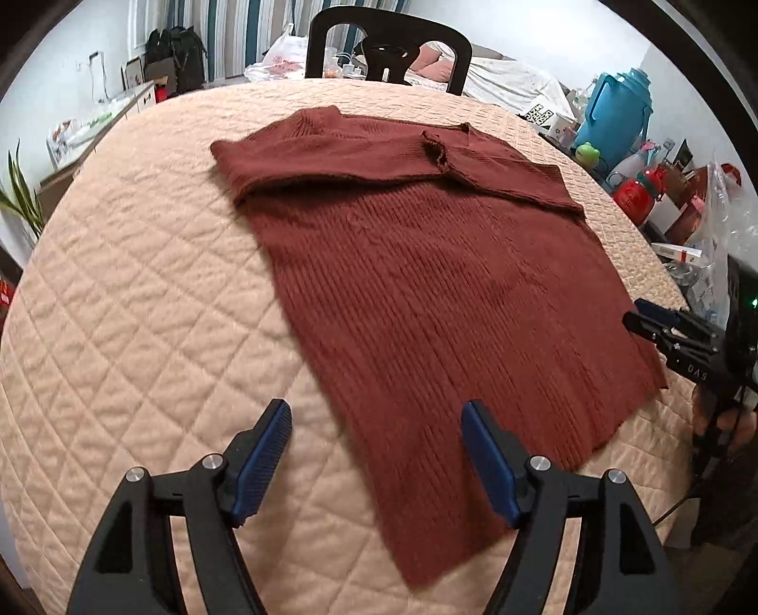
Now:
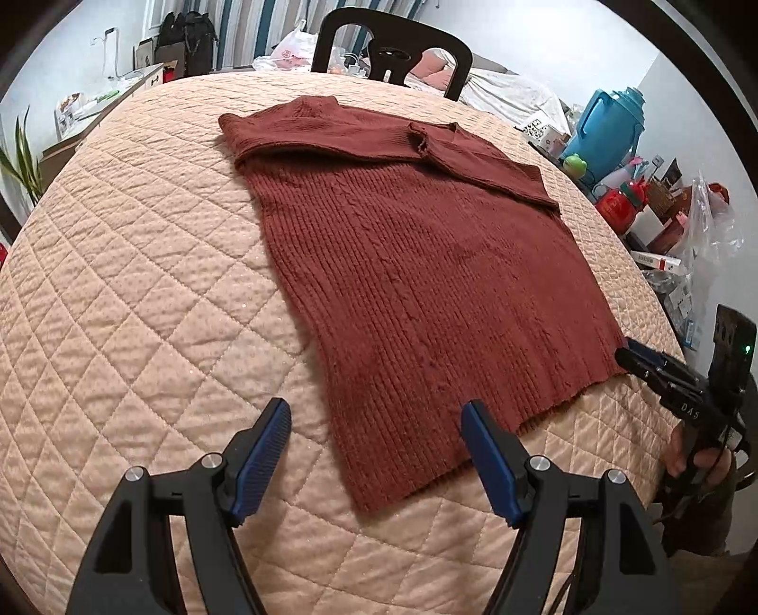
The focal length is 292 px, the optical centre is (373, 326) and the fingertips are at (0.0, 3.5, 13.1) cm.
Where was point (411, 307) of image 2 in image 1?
[453, 370]
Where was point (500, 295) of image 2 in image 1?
[541, 335]
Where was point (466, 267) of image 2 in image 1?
[505, 308]
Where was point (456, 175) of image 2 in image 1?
[480, 190]
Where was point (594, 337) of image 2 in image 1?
[631, 361]
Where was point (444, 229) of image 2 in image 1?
[477, 262]
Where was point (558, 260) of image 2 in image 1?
[589, 276]
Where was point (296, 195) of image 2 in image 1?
[310, 238]
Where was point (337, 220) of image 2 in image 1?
[360, 267]
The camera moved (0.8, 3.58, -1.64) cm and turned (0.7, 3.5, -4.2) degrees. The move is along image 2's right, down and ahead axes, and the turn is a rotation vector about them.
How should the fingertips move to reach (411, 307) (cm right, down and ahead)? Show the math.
Same point in image 1: (453, 370)
Lens distortion: small
With the camera's turn undone = (453, 370) rotated by (-0.7, -3.5, 4.2) degrees = (431, 378)
Disparity in y = 378 − 307 = 71 px
Pixels from centre = 378 − 326 = 52 px
Depth = (focal length × move down − pixels from centre × move ahead) / disparity = (292 × 3.58 − 52 × (-1.64)) / 71 = (1045.36 − (-85.28)) / 71 = 1130.64 / 71 = 15.9 cm
Right of the camera = (x − centre x) × depth / focal length = (411 − 373) × 15.9 / 292 = 2.1 cm
Down from the camera = (y − centre y) × depth / focal length = (307 − 326) × 15.9 / 292 = -1.0 cm
Offset = (right, down, depth) − fingertips = (2.1, -1.0, 15.9) − (0.0, 3.5, 13.1) = (2.1, -4.5, 2.8) cm
Between the fingers? no
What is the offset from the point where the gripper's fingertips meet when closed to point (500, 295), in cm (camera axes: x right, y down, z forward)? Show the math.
Same point in image 1: (541, 335)
Lens distortion: too large to triangulate
Estimated depth ≈ 18.2 cm
Right of the camera ≈ 8.5 cm
Down from the camera ≈ -2.1 cm
Offset = (right, down, depth) − fingertips = (8.5, -2.1, 18.2) − (0.0, 3.5, 13.1) = (8.5, -5.6, 5.1) cm
Between the fingers? no
